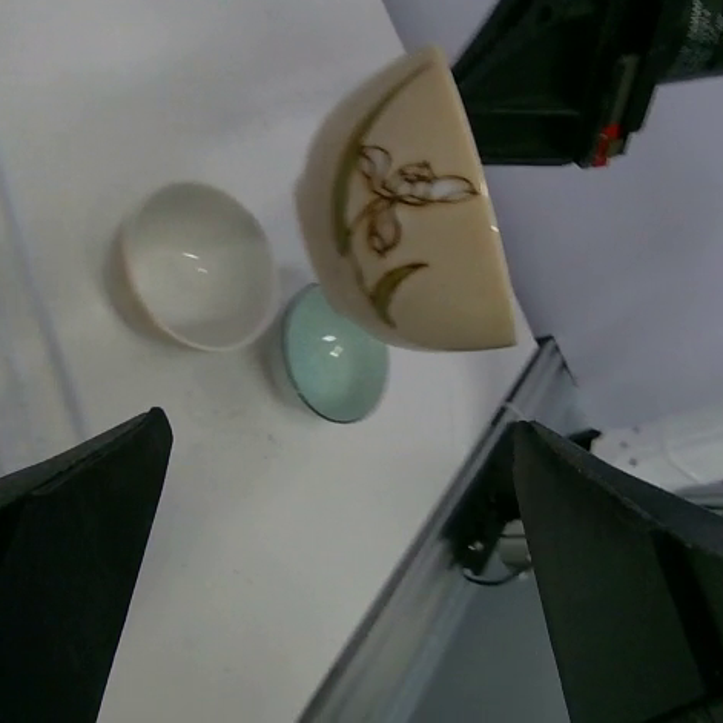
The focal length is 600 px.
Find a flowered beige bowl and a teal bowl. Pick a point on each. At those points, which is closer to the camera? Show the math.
Flowered beige bowl: pixel (398, 217), depth ≈ 19.6 cm
Teal bowl: pixel (332, 363), depth ≈ 50.8 cm
Depths: 19.6 < 50.8
Closer: flowered beige bowl
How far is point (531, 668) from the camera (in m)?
0.693
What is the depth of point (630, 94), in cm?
25.4
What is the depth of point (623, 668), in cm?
8.5
